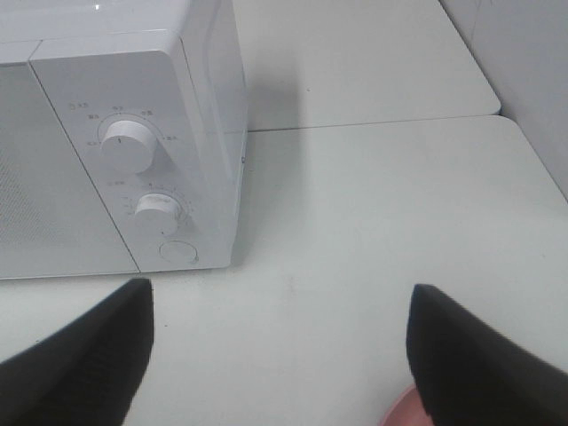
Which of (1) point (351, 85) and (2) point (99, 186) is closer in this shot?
(2) point (99, 186)

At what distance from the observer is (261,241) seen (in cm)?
47.6

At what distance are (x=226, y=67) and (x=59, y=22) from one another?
0.592 feet

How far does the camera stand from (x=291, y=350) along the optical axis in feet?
1.282

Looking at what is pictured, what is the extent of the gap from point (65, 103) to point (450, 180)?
1.333ft

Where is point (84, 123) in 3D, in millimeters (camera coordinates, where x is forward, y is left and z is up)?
(312, 139, 51)

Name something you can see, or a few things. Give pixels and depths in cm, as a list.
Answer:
- knobs [129, 146]: 30.9 cm

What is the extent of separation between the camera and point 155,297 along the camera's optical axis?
0.440 m

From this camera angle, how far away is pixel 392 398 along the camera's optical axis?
0.357m

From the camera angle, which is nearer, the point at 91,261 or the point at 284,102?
the point at 91,261

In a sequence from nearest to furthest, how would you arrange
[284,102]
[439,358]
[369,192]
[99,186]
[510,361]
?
[510,361]
[439,358]
[99,186]
[369,192]
[284,102]

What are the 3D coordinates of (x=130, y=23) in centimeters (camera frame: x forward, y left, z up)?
(30.4, 10.4, 11.8)

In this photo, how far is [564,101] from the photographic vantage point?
47.9 centimetres

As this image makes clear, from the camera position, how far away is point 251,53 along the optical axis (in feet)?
2.468

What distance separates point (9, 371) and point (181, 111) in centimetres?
24.9

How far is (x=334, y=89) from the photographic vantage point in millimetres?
665

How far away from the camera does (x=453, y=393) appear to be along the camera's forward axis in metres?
0.104

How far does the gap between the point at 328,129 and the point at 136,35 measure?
0.349 metres
